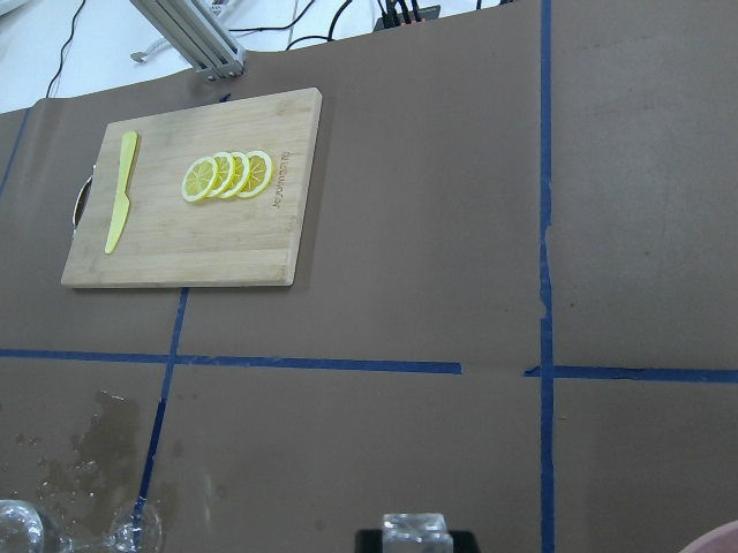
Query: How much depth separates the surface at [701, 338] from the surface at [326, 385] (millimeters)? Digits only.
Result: 101
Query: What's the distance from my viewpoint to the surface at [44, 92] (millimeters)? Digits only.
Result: 1058
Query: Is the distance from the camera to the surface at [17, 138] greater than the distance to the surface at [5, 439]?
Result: Yes
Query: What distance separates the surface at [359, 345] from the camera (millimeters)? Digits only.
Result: 514
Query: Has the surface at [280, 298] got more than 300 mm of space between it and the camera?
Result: Yes
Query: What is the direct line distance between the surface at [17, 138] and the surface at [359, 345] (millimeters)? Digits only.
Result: 704
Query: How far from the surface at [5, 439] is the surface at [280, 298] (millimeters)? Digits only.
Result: 396
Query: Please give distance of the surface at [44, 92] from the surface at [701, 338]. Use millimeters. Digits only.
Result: 1186
